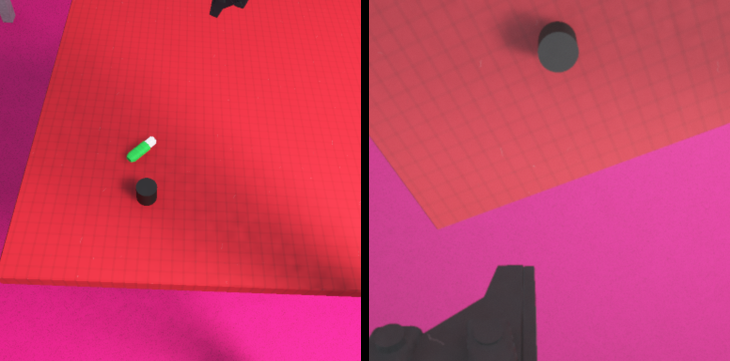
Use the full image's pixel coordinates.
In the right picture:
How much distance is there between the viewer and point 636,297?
1831 mm

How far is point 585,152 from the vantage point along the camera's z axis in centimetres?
41.1

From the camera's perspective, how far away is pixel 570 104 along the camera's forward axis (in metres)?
0.386

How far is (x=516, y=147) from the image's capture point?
0.407m

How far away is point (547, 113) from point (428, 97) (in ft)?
0.325

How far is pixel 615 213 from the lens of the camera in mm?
1606

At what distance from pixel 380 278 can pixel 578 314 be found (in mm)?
790

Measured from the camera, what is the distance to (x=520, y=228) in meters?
1.636

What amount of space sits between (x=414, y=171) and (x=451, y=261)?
1.356 metres

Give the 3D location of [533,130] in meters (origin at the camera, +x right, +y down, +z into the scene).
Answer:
(-0.014, -0.043, 0.398)

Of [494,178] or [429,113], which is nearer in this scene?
[429,113]

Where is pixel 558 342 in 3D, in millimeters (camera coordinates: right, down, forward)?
(36, 686, 1978)

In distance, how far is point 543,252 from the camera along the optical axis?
1698 millimetres

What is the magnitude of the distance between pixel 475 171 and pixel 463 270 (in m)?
1.393

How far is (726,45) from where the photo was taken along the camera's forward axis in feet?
1.182

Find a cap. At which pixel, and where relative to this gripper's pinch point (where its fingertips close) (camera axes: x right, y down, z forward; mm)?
(558, 47), offset (-18, -114, 237)
